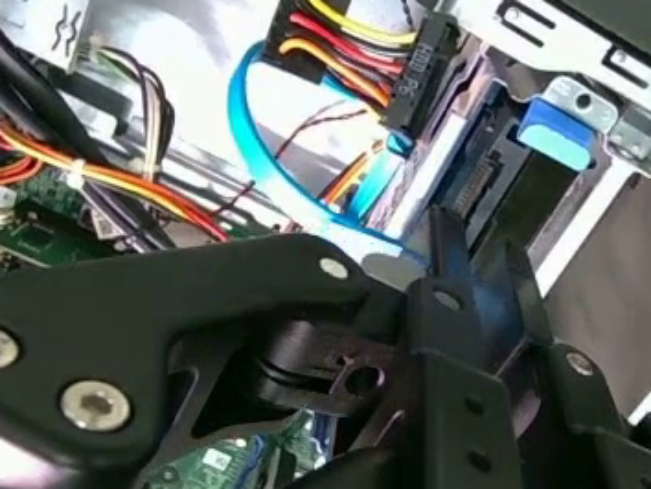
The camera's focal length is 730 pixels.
1. How far does point <348, 129> lie from the point of view of this shot, in millimeters?
Approximately 329 mm.
2. Range to point <326, 370>, in millimeters?
Looks like 112 mm.
3. Not the pixel distance, the real one: how far is point <192, 166> from point <545, 432>, in millimeters?
approx 265 mm
4. Which one is closer to the lens, point <282, 186> or point <545, 432>, in this image?
Point <545, 432>, by the look of it.
